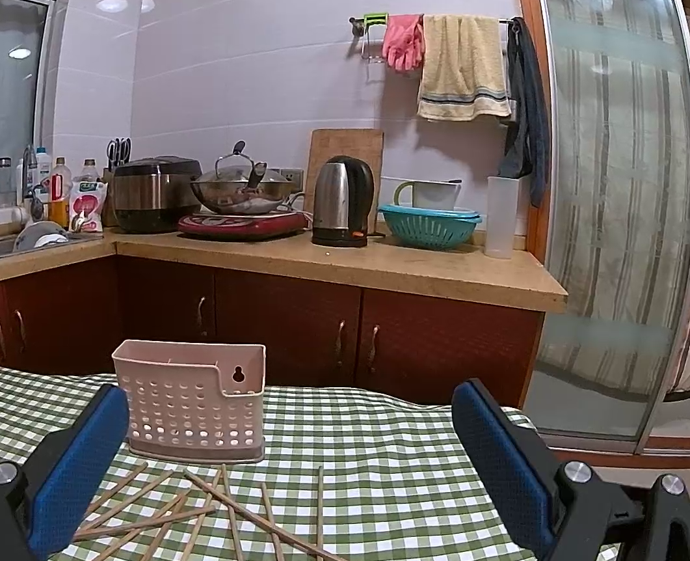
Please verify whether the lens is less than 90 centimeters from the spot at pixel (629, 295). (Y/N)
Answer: N
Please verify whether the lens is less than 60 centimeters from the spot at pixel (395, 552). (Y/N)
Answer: Y
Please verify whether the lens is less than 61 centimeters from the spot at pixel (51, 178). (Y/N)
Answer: N
